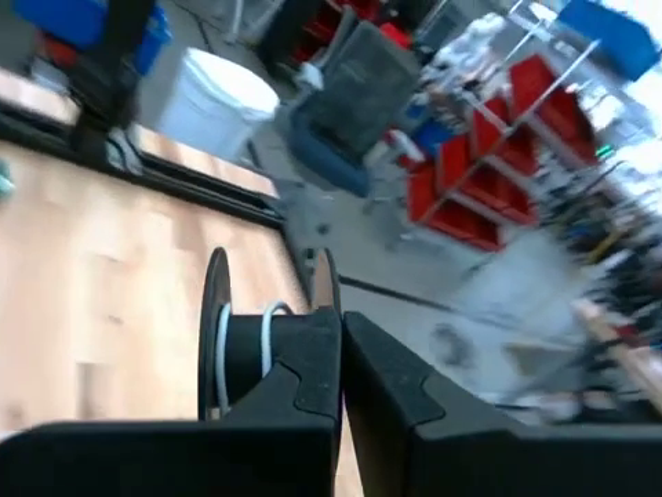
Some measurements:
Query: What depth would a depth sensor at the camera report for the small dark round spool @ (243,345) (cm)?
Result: 12
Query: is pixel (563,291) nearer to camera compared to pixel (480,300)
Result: No
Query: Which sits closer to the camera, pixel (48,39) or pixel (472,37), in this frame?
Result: pixel (48,39)
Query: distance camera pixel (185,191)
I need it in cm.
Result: 72
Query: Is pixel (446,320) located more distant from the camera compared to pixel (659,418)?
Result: Yes
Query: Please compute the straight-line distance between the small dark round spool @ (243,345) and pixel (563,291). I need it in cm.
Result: 600
